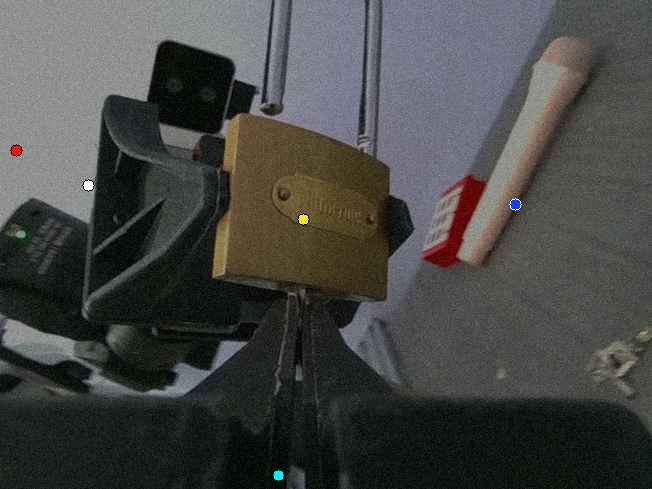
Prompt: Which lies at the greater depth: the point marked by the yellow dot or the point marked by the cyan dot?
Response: point marked by the yellow dot

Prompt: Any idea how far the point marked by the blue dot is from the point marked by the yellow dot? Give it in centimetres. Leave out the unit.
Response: 43.8

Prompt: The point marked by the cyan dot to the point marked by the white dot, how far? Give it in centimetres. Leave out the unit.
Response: 78.8

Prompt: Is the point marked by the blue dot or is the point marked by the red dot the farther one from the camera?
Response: point marked by the red dot

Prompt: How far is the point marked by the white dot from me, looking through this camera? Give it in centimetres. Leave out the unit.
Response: 75.8

